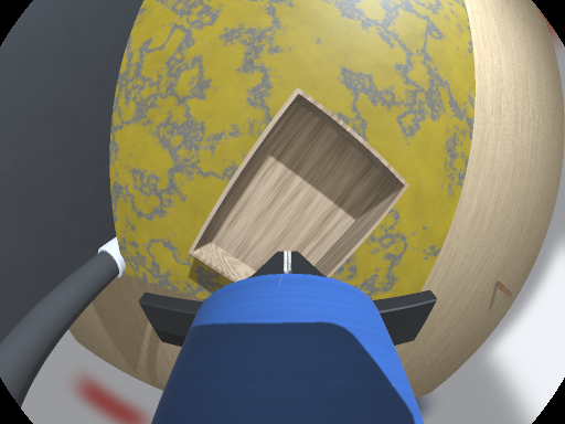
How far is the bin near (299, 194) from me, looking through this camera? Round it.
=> approximately 0.31 metres
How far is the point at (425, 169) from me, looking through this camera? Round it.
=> approximately 0.30 metres
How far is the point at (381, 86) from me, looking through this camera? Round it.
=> approximately 0.26 metres
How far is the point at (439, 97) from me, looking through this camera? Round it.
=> approximately 0.25 metres
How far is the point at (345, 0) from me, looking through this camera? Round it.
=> approximately 0.20 metres
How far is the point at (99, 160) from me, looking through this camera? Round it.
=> approximately 0.37 metres
